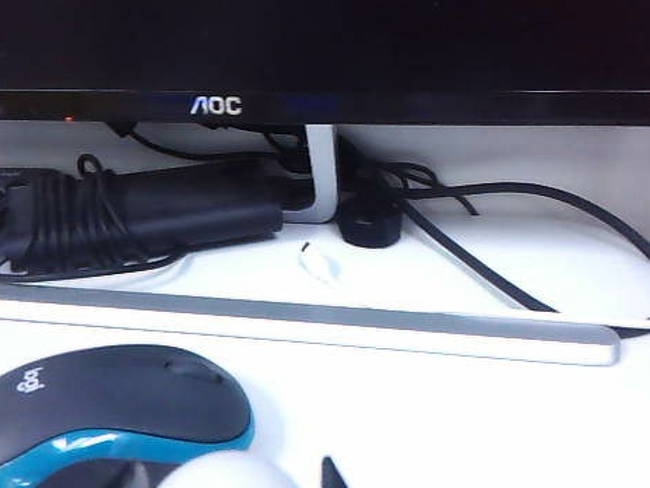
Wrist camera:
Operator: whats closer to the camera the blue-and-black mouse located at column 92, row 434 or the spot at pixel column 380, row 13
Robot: the blue-and-black mouse located at column 92, row 434
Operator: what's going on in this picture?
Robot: it's a white desk with a black and blue logi mouse, a long grey and white bar, and a bunch of black cables beneath an aoc monitor.
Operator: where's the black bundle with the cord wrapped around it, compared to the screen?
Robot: under the screen
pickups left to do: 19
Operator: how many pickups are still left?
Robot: there are 19 pickups left.
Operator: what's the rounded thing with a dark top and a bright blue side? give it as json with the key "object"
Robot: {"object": "computer mouse"}
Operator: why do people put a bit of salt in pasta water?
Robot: it seasons the pasta while it cooks.
